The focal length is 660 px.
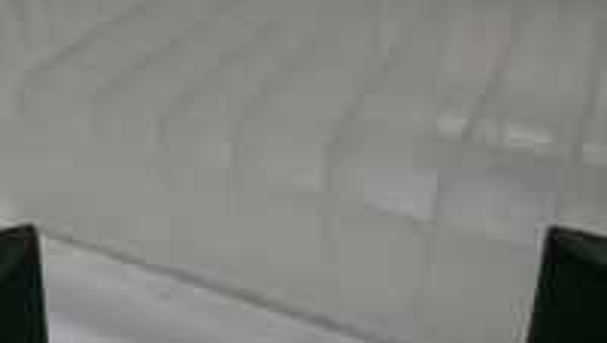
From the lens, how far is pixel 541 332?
0.332 ft

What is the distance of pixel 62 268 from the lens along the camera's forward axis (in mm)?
223

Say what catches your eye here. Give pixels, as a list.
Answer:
- tray (393,104)

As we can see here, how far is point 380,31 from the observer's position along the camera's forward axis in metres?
0.28

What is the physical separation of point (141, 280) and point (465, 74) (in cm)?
15.4

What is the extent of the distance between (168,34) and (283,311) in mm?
127

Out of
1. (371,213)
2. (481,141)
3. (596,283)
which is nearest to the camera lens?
(596,283)

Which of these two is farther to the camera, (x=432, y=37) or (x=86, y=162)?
(x=432, y=37)

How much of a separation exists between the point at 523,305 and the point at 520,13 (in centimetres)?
13.5

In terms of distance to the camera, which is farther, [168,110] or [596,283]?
[168,110]

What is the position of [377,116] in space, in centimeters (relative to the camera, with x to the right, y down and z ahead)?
(2.3, -1.7, 21.9)

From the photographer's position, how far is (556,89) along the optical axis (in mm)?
271

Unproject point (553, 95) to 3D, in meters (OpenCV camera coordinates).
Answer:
(0.096, -0.029, 0.272)

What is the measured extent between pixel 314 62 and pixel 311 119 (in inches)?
0.79

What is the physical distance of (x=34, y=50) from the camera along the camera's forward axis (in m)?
0.25

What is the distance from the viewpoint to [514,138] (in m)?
0.28

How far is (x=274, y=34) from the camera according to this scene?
9.28 inches

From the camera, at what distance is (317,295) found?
0.19 metres
